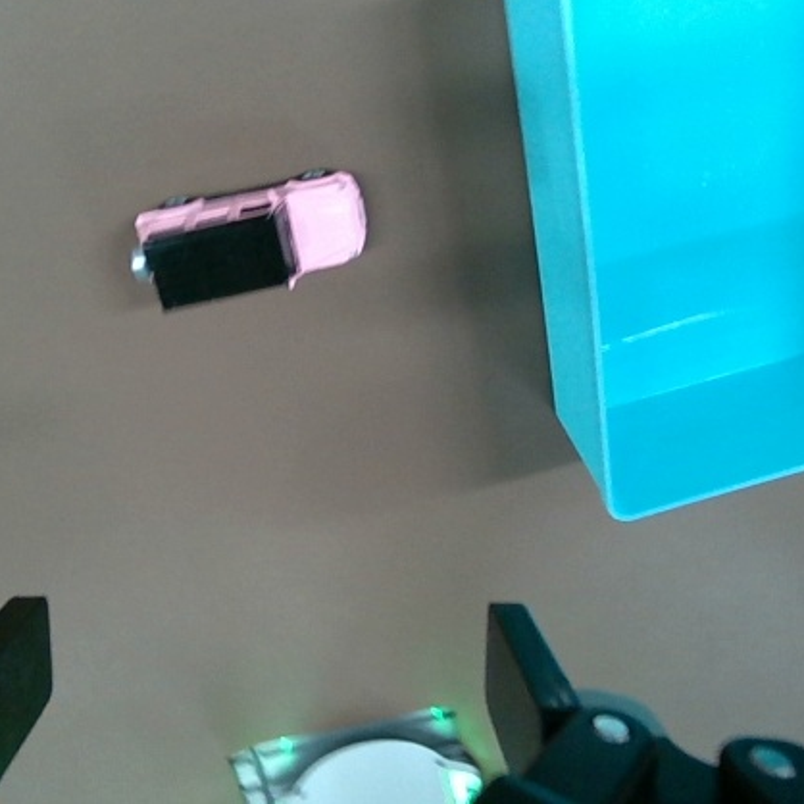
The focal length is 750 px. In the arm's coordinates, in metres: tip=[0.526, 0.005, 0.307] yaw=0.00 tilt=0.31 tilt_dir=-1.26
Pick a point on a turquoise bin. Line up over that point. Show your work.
Turquoise bin: pixel (724, 43)
Going straight down, the gripper lands at: (249, 262)
Error right in the image ≈ 0.280 m
Error up in the image ≈ 0.107 m
Image right, in the arm's axes = (cos(yaw), sin(yaw)) = (cos(0.00), sin(0.00)) = (1.000, 0.000)
Image up, in the arm's axes = (-sin(yaw), cos(yaw)) = (0.000, 1.000)
Move = error right · image right + error up · image up = 0.280 · (1.000, 0.000) + 0.107 · (0.000, 1.000) = (0.280, 0.107) m
New position = tip + move = (0.526, 0.005) + (0.280, 0.107) = (0.806, 0.112) m
Length of the move = √(0.280² + 0.107²) = 0.300 m
Already lined up (within 0.02 m)? 0.300 ≥ 0.02, so no
